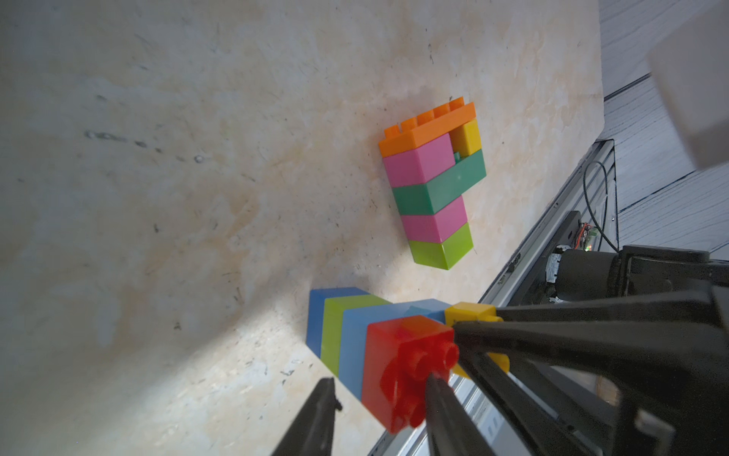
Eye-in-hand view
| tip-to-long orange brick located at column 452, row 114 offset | 47mm right / 82mm up / 105mm forward |
